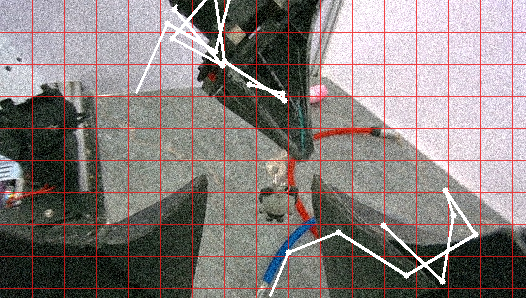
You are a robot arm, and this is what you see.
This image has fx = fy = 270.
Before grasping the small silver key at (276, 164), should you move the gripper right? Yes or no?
Yes
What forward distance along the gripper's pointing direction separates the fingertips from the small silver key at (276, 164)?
2.9 centimeters
